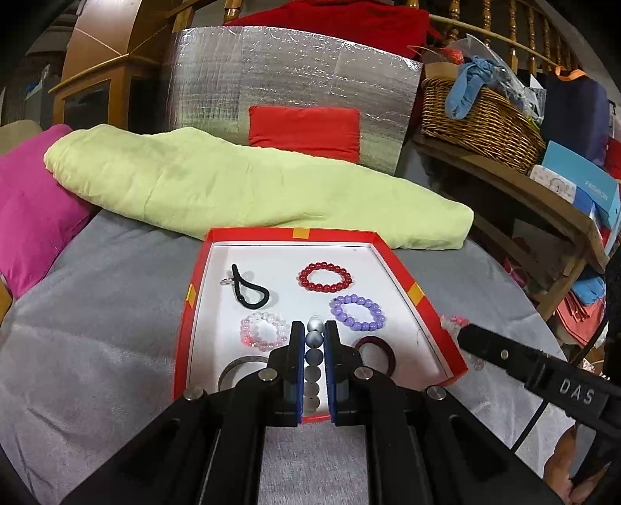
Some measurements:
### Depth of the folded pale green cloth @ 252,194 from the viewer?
0.351 m

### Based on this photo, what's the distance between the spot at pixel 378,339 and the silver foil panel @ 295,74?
0.901 m

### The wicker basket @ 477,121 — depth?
0.460 m

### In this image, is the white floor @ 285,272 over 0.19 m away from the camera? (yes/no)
Yes

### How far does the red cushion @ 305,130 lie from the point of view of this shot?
0.739 m

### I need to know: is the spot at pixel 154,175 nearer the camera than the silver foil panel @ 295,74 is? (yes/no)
Yes

